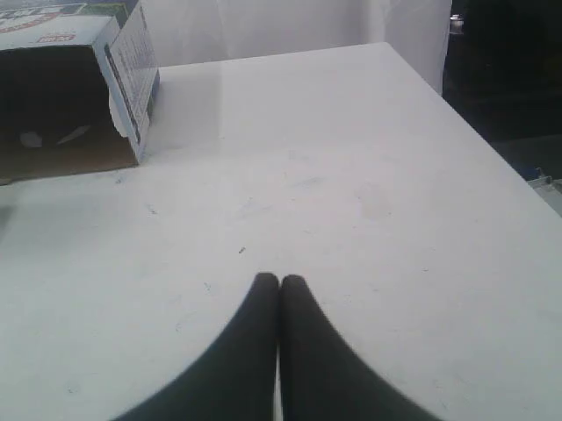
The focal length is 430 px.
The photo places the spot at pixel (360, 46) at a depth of 714 millimetres.
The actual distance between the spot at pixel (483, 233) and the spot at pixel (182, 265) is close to 238 millimetres.
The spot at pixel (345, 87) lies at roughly 590 millimetres from the camera.
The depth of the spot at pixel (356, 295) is 303 millimetres.
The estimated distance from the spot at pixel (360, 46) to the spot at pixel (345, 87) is 163 millimetres.
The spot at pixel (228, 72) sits 667 millimetres from the camera.
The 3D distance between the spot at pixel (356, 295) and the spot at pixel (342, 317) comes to 21 millimetres.
